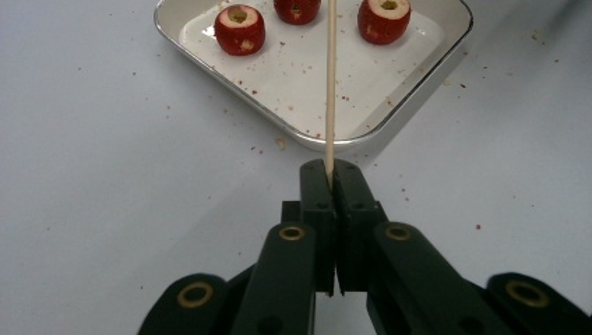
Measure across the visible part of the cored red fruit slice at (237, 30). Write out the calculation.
Real size ≈ 2.7 cm
Endpoints: (215, 30), (264, 30)
Size in the image = 264 - 215 = 49 px
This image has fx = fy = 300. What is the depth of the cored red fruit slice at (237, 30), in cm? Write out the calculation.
Distance = focal length * real size / size in the image = 300 * 2.7 / 49 = 16.5 cm
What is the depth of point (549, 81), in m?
0.18
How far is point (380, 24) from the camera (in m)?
0.17
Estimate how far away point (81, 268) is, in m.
0.12
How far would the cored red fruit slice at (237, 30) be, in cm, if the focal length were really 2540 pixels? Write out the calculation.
Distance = focal length * real size / size in the image = 2540 * 2.7 / 49 = 140.0 cm
